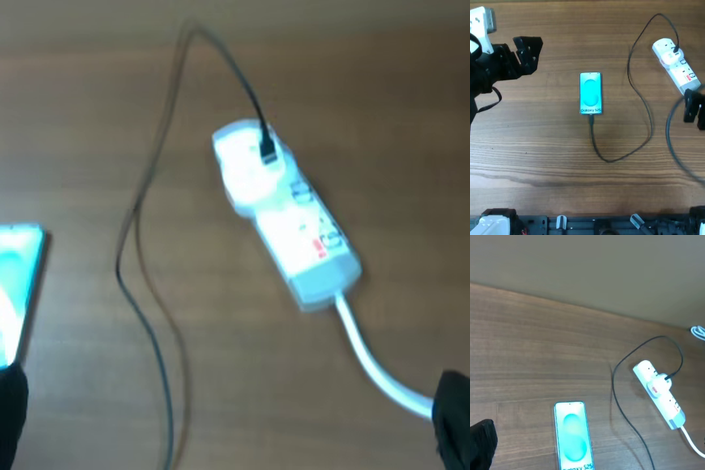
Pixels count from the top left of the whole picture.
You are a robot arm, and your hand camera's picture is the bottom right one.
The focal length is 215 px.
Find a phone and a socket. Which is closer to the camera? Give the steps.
Phone: pixel (572, 446), depth ≈ 43.1 cm
Socket: pixel (658, 394), depth ≈ 57.2 cm
Depths: 43.1 < 57.2
Closer to the camera: phone
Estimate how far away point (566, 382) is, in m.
0.499
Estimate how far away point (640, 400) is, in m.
0.587
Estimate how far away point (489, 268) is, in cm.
47.5
